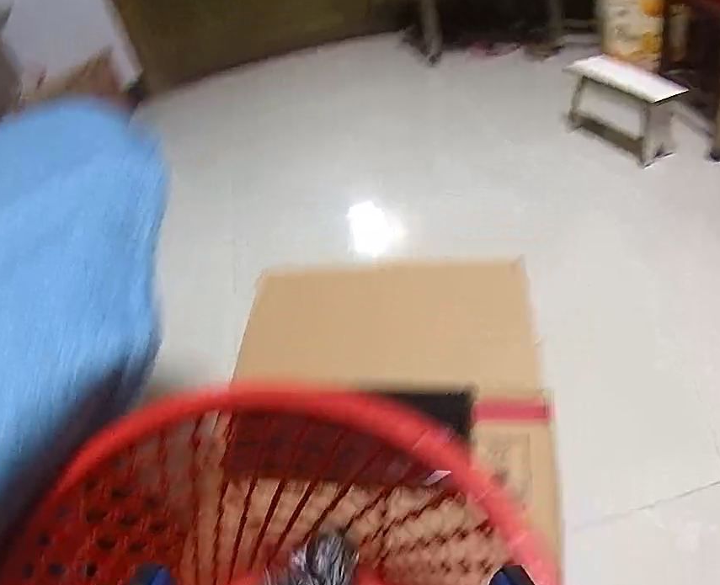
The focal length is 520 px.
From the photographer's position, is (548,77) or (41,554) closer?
(41,554)

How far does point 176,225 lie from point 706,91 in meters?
1.80

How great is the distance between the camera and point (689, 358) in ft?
2.76

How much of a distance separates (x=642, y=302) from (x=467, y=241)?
404 mm

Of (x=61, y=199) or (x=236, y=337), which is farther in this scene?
(x=236, y=337)

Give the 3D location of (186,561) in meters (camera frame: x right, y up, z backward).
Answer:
(-0.103, -0.155, -0.263)

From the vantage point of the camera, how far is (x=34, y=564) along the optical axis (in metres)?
0.18

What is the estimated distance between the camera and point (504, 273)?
16.53 inches

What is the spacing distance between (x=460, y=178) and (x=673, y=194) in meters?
0.58

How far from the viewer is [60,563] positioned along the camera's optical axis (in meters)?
0.19

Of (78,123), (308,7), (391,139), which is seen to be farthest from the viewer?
(308,7)

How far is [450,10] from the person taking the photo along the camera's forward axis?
7.476ft

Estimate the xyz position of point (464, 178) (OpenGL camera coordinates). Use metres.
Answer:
(0.273, 0.312, -1.339)

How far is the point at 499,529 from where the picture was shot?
15.8 centimetres

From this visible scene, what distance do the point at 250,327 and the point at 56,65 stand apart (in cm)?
251.9

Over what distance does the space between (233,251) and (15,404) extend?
1125 mm

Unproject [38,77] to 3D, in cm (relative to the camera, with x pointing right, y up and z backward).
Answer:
(-146.9, 115.1, -200.6)

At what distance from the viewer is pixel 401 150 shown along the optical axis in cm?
149.6

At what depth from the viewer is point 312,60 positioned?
2.29 m

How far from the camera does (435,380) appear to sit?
357mm

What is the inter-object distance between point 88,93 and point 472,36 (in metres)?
1.68

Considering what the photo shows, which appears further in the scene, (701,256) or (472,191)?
(472,191)

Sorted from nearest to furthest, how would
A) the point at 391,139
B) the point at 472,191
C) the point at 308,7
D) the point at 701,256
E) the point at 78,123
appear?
the point at 78,123 → the point at 701,256 → the point at 472,191 → the point at 391,139 → the point at 308,7
